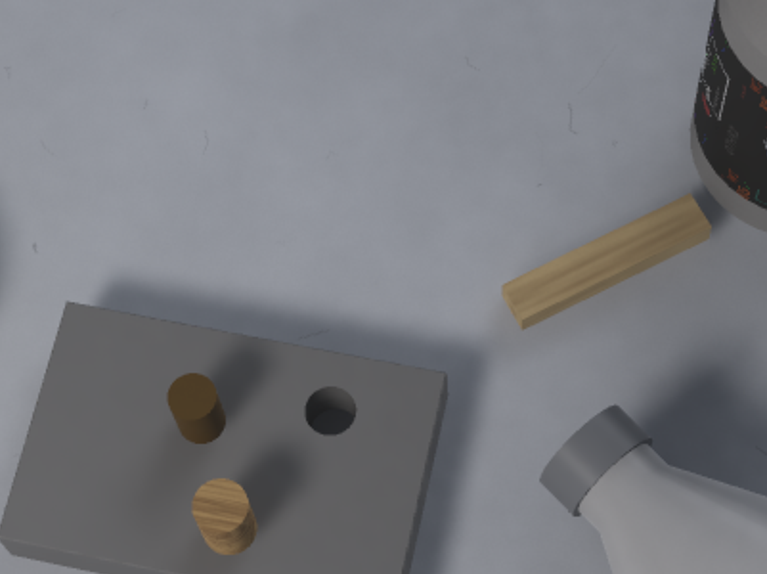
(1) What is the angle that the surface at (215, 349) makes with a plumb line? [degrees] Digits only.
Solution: 90
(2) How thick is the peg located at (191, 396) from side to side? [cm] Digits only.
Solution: 1.4
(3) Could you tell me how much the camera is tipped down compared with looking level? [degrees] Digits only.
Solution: 67
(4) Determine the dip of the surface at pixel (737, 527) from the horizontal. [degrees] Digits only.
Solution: 31
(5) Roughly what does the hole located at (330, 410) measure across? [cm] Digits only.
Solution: 1.5
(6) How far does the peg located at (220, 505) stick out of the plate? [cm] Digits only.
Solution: 2.2
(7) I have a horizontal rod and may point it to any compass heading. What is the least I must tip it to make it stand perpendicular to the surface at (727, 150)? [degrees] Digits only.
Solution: 0
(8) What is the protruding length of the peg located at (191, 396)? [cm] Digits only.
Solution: 2.1
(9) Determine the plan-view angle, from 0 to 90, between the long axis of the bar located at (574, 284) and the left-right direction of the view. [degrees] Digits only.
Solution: 27
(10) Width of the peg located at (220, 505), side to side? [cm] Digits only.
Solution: 1.5
